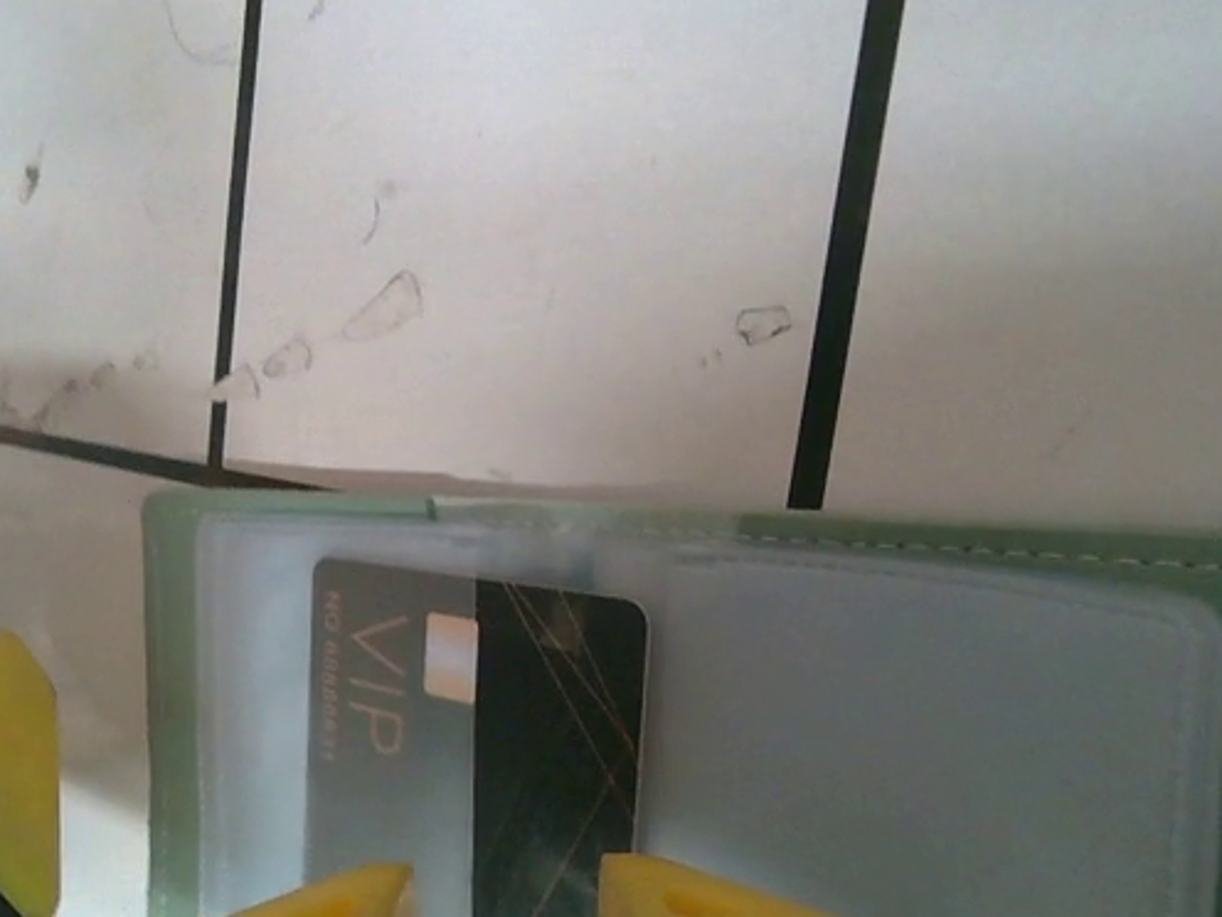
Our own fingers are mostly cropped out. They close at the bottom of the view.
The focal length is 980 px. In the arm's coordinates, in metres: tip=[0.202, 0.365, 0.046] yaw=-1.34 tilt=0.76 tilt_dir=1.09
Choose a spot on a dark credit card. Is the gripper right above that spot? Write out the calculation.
Dark credit card: at (560, 691)
Going straight down, the gripper lands at: (642, 839)
Offset right in the image ≈ -0.011 m
Offset up in the image ≈ 0.017 m
Image right, in the arm's axes = (cos(yaw), sin(yaw)) = (cos(-1.34), sin(-1.34)) = (0.229, -0.973)
Image up, in the arm's axes = (-sin(yaw), cos(yaw)) = (0.973, 0.229)
Move = offset right × image right + offset up × image up = -0.011 × (0.229, -0.973) + 0.017 × (0.973, 0.229) = (0.014, 0.015) m
New position = tip + move = (0.202, 0.365) + (0.014, 0.015) = (0.216, 0.380) m
Distance to move = √(0.014² + 0.015²) = 0.021 m
Lined up (within 0.02 m)? 0.021 ≥ 0.02, so no
